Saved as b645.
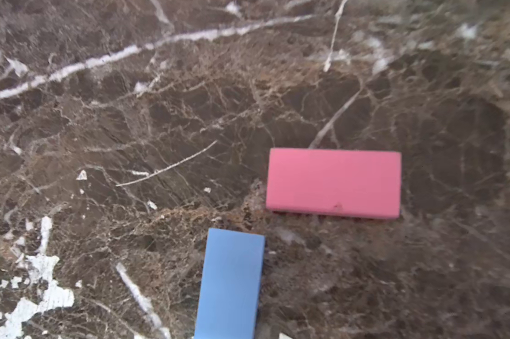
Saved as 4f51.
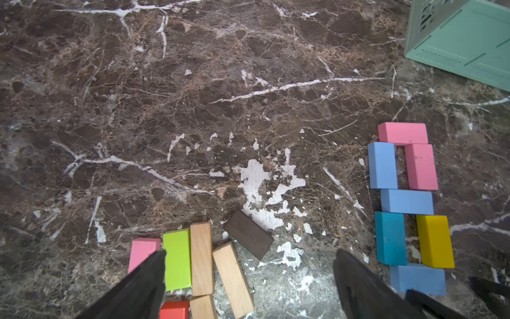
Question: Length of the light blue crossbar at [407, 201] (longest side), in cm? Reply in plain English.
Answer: 7 cm, roughly.

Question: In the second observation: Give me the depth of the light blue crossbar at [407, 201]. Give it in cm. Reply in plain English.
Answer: The light blue crossbar at [407, 201] sits about 24 cm away.

